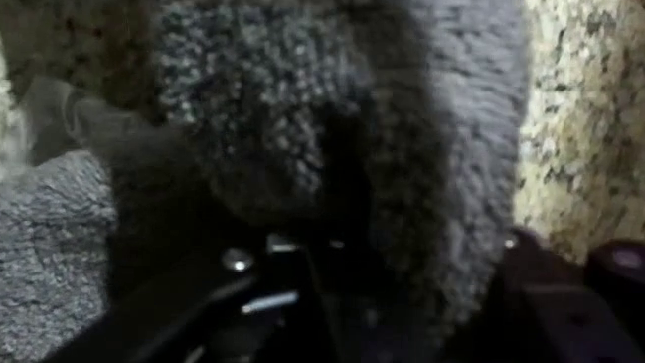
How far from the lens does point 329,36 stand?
123mm

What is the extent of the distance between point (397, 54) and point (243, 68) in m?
0.028

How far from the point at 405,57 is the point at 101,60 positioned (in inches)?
7.25

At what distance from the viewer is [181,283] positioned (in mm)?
113

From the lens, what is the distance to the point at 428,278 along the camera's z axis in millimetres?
122

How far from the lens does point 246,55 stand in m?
0.130

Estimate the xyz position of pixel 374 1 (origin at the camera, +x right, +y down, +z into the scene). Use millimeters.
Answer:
(8, -30, 120)

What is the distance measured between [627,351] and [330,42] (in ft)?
0.209

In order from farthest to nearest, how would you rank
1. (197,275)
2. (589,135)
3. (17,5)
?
(589,135) → (17,5) → (197,275)

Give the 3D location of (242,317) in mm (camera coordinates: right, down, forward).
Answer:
(-13, 22, 118)

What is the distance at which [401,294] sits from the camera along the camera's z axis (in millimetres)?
118

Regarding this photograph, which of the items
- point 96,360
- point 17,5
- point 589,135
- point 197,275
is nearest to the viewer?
point 96,360

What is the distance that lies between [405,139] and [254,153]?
2.9 cm

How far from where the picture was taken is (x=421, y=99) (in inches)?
4.64

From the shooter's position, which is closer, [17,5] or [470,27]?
[470,27]

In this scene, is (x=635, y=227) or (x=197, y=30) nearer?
(x=197, y=30)

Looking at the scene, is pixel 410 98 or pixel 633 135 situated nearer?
pixel 410 98

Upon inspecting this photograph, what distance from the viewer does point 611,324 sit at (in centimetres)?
10.3

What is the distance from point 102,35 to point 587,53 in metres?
0.218

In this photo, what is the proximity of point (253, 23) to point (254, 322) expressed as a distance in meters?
0.052

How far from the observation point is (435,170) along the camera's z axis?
118mm

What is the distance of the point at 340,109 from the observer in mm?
124

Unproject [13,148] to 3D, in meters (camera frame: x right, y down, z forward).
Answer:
(-0.116, -0.012, 0.263)
